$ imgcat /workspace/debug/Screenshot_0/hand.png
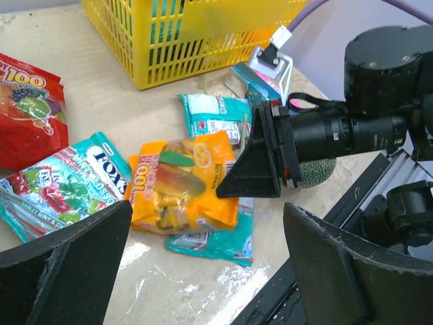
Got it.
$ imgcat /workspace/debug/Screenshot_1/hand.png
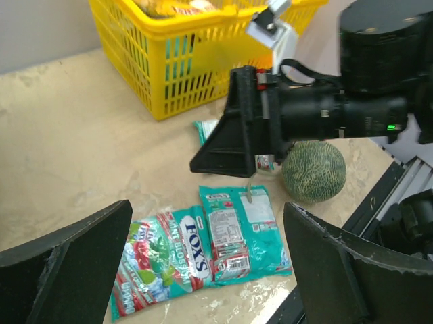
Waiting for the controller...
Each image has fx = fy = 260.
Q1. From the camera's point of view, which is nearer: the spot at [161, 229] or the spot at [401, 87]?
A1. the spot at [401, 87]

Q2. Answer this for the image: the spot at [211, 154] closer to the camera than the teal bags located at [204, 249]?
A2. yep

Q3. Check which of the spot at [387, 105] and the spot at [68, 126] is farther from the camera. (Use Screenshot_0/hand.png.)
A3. the spot at [68, 126]

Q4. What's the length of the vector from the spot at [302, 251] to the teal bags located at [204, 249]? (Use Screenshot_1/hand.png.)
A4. 32.8 cm

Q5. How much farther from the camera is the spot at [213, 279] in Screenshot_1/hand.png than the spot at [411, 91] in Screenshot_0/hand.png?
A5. 17.9 cm

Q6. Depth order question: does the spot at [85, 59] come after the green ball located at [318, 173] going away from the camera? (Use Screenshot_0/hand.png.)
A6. yep

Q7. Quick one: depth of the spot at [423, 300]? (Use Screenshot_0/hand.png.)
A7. 5.1 cm

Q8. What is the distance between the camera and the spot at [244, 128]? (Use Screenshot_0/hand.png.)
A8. 50.6 cm

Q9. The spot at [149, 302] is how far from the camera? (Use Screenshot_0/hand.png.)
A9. 35.0 cm

